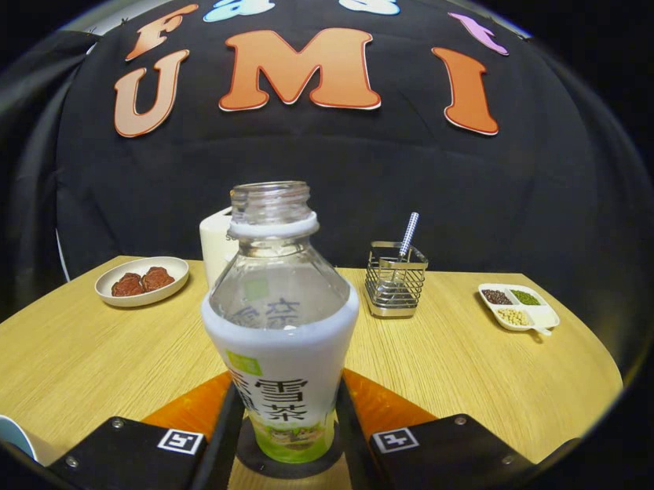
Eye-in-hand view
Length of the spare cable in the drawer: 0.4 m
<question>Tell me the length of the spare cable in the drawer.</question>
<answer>The spare cable in the drawer is 0.4 m long.</answer>
<question>Depth to the spot at [426, 303], please.</question>
<answer>40.3 centimetres</answer>
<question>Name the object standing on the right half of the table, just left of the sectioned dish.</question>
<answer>A metal wire basket</answer>
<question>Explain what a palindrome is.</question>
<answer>A palindrome is a word or phrase that reads the same forwards and backwards.</answer>
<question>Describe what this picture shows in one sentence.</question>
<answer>A gripper is around an open plastic bottle at a wooden table with dishes of food and a wire basket, in front of a black cloth with colorful letters.</answer>
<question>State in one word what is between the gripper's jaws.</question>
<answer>Bottle</answer>
